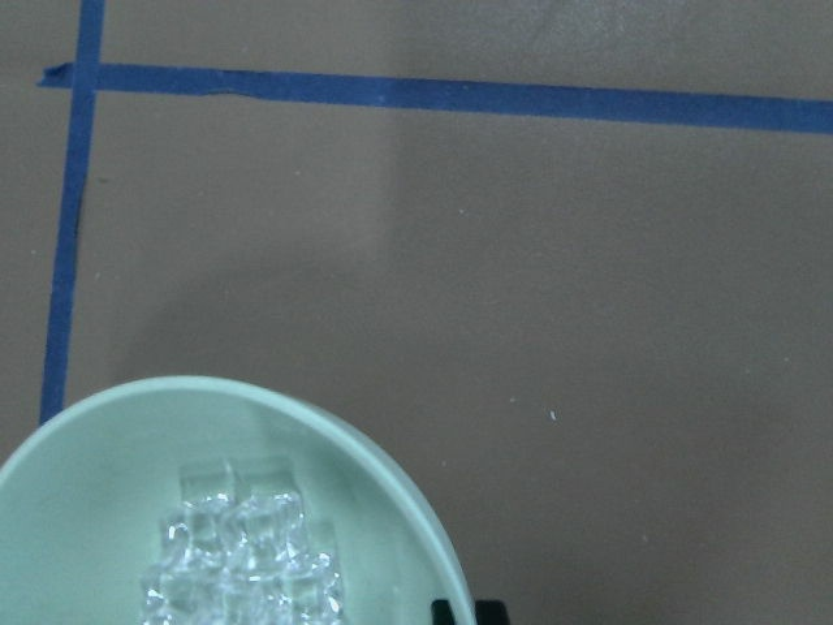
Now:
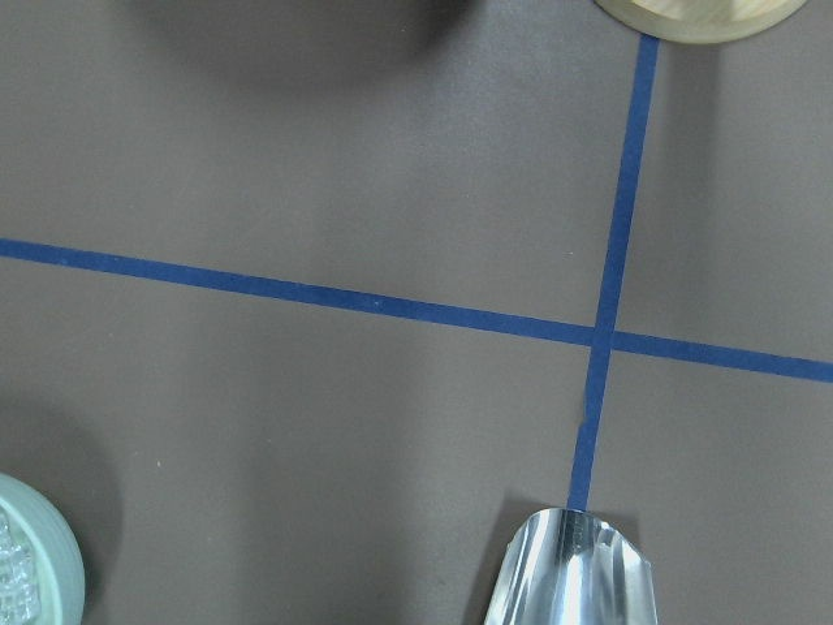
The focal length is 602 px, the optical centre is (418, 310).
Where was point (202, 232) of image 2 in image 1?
[613, 27]
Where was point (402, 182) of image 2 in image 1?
out of view
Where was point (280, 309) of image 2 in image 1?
[759, 145]
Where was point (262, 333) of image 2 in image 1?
[728, 189]
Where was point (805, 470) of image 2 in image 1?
out of view
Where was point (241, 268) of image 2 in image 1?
[685, 82]
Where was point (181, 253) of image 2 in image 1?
[578, 66]
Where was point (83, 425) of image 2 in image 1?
[426, 356]
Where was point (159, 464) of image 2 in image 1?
[555, 414]
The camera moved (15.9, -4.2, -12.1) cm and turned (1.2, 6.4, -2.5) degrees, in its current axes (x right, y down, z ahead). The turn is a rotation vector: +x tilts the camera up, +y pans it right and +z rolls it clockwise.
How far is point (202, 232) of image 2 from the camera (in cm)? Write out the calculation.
Match in image 1: (613, 27)
Lens distortion: small
Corrected for the turn = (613, 27) rotated by (-1.2, -6.4, 2.5) degrees = (551, 57)
Parallax in x = 551 - 202 = 349 px
Pixels from centre = 551 - 418 = 133 px
Depth = (focal length * move right - pixels from centre * move ahead) / parallax = (602 * 15.9 - 133 * (-12.1)) / 349 = (9571.8 - (-1609.3)) / 349 = 11181.1 / 349 = 32.0 cm
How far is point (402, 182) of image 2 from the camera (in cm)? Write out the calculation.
Match in image 1: out of view, so can't triangulate
Depth ~ 31.5 cm
